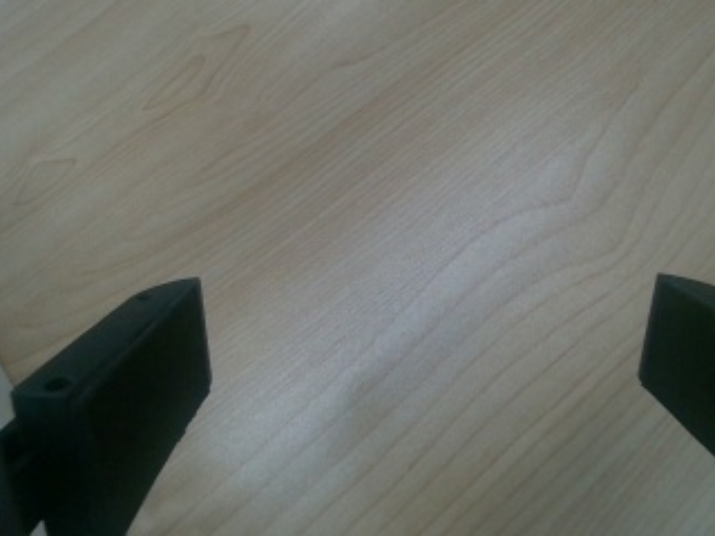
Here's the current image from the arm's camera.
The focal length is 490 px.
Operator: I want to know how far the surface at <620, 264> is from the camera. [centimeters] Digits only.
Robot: 17.0
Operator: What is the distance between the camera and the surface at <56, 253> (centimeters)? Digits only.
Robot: 20.5
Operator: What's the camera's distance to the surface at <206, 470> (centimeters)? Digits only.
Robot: 17.0
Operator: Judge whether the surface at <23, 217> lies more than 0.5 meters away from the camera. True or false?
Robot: false
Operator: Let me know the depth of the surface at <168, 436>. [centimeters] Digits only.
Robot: 8.1
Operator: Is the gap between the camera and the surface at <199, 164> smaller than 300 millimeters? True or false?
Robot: true
